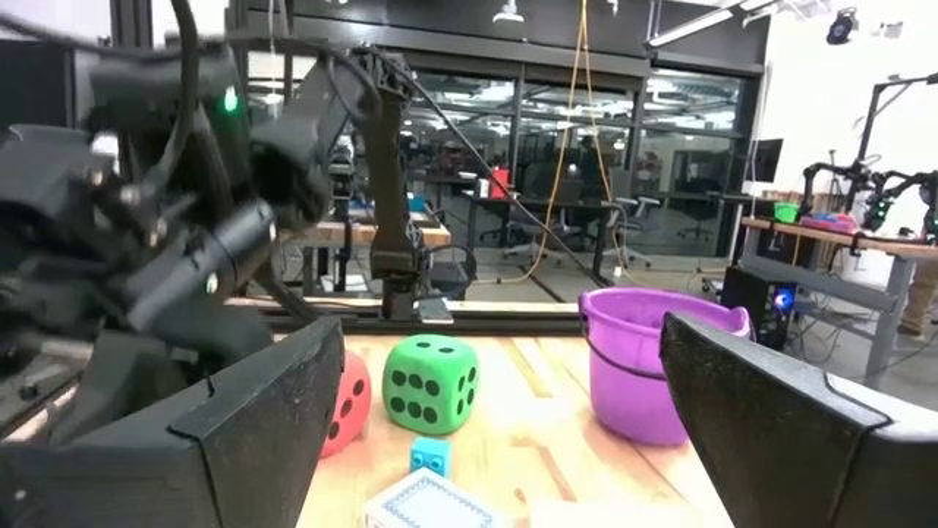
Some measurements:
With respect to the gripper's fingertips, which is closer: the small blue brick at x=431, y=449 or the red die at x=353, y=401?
the small blue brick

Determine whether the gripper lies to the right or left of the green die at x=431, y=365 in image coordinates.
right

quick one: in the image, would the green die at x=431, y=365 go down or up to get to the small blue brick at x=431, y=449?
down

